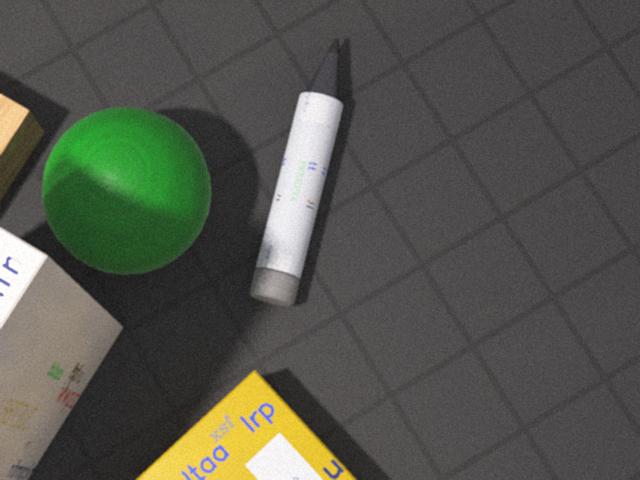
| viewer distance to the ball near (126, 190) | 0.518 m |
| depth at the spot at (73, 250) | 0.538 m |
| the spot at (522, 78) camera range | 0.595 m |
| the marker near (299, 185) ↔ the ball near (126, 190) distance | 0.080 m |
| the spot at (107, 317) camera depth | 0.536 m |
